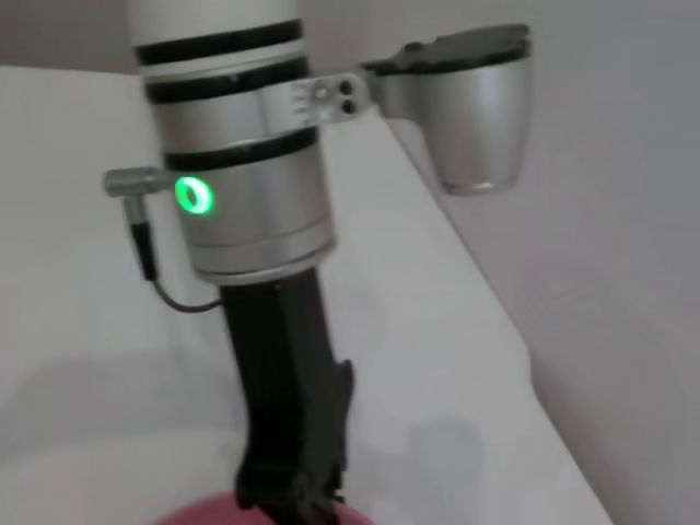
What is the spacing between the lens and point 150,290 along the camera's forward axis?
49.8 centimetres

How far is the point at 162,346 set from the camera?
0.47 metres

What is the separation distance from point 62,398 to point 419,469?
23.7 cm

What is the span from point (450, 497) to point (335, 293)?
0.605 ft

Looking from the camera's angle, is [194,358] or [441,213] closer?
[194,358]

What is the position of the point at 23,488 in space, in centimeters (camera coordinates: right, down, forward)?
(-18.9, 12.7, 37.9)

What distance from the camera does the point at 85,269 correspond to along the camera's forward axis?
493 mm

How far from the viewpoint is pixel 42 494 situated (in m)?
0.38

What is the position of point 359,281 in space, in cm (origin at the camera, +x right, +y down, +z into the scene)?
(0.2, 1.5, 56.5)

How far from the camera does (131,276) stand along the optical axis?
1.643 feet

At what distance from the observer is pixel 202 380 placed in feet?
1.50

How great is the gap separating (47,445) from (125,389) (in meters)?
0.06

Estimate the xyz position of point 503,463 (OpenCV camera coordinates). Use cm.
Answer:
(10.5, 14.3, 47.8)

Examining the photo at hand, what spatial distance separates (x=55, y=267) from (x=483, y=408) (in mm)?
336

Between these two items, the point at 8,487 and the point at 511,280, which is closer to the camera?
the point at 8,487

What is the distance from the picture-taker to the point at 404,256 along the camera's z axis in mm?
604

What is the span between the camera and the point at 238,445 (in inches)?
17.02

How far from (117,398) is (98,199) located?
19.0 cm

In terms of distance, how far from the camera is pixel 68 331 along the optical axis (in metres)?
0.46

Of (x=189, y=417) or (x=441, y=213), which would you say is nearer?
(x=189, y=417)

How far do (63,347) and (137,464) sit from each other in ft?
0.33
